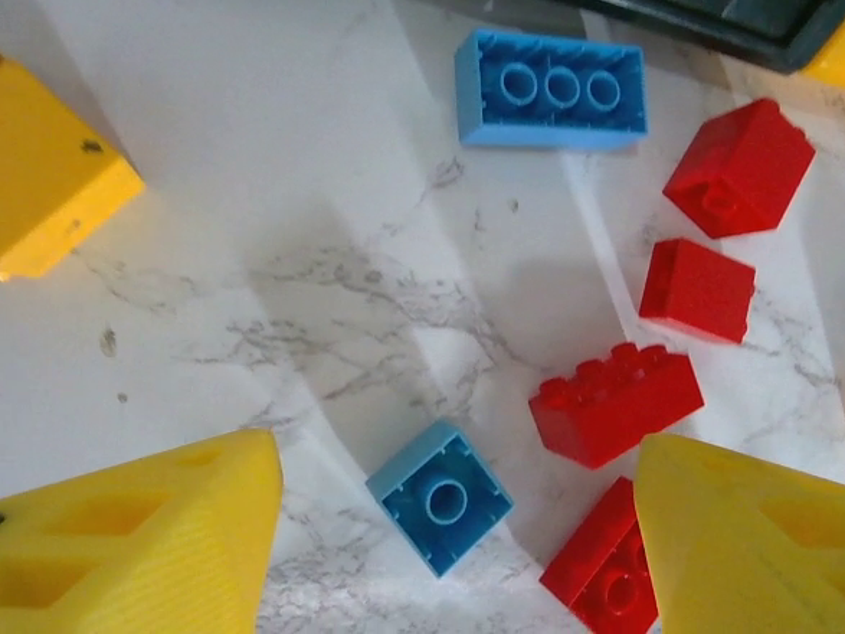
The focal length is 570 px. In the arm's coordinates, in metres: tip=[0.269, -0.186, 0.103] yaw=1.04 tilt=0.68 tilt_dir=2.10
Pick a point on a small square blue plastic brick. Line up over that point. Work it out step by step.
Small square blue plastic brick: pixel (441, 499)
Where the gripper would land: (354, 395)
Error right in the image ≈ 0.023 m
Error up in the image ≈ -0.029 m
Image right, in the arm's axes = (cos(yaw), sin(yaw)) = (cos(1.04), sin(1.04)) = (0.506, 0.862)
Image up, in the arm's axes = (-sin(yaw), cos(yaw)) = (-0.862, 0.506)
Move = error right * image right + error up * image up = 0.023 * (0.506, 0.862) + (-0.029) * (-0.862, 0.506) = (0.037, 0.005) m
Goal = tip + move = (0.269, -0.186) + (0.037, 0.005) = (0.306, -0.181) m
Distance to move = sqrt(0.037^2 + 0.005^2) = 0.037 m
Lined up to begin with (within 0.02 m)? 0.037 >= 0.02, so no
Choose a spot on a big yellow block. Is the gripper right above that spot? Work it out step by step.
Big yellow block: pixel (52, 173)
Where the gripper would land: (354, 395)
Error right in the image ≈ -0.078 m
Error up in the image ≈ 0.056 m
Image right, in the arm's axes = (cos(yaw), sin(yaw)) = (cos(1.04), sin(1.04)) = (0.506, 0.862)
Image up, in the arm's axes = (-sin(yaw), cos(yaw)) = (-0.862, 0.506)
Move = error right * image right + error up * image up = -0.078 * (0.506, 0.862) + 0.056 * (-0.862, 0.506) = (-0.088, -0.039) m
Goal = tip + move = (0.269, -0.186) + (-0.088, -0.039) = (0.181, -0.225) m
Distance to move = sqrt((-0.088)^2 + (-0.039)^2) = 0.096 m
Lined up (within 0.02 m)? 0.096 >= 0.02, so no
